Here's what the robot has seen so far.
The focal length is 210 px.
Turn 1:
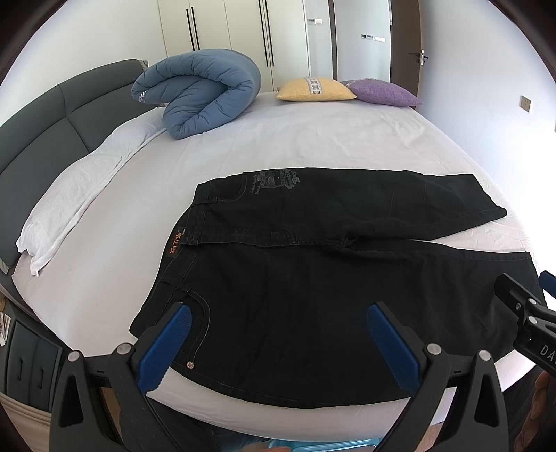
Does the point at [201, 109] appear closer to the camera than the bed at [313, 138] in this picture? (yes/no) No
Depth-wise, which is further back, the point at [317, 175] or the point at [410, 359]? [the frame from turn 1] point at [317, 175]
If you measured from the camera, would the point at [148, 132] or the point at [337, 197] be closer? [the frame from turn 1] point at [337, 197]
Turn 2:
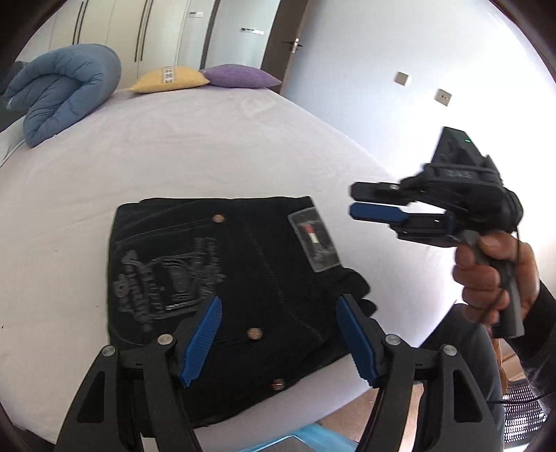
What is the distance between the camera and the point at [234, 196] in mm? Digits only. 315
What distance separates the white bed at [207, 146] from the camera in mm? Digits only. 398
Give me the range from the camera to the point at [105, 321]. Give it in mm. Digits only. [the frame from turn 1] 247
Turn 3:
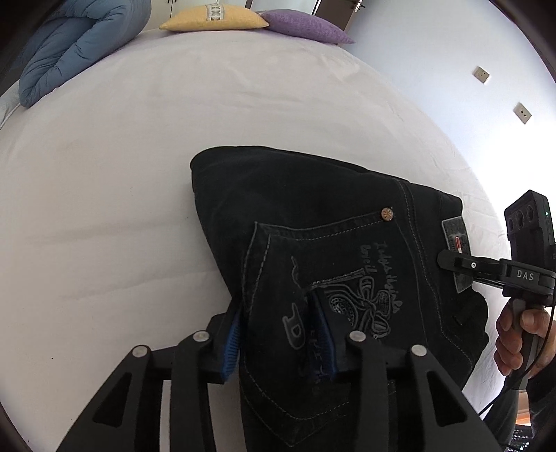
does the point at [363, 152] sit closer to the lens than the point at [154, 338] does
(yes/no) No
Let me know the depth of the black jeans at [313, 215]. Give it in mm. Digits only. 136
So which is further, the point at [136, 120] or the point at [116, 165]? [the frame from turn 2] point at [136, 120]
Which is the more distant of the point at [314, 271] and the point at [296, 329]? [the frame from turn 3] point at [314, 271]
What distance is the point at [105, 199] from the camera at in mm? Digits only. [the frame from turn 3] 135
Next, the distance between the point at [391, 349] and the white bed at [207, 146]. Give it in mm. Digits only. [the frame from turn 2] 449
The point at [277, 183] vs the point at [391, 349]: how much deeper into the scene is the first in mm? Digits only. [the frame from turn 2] 295
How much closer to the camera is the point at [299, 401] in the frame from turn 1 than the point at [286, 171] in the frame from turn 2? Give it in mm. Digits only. 223
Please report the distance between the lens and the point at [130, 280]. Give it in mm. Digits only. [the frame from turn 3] 120
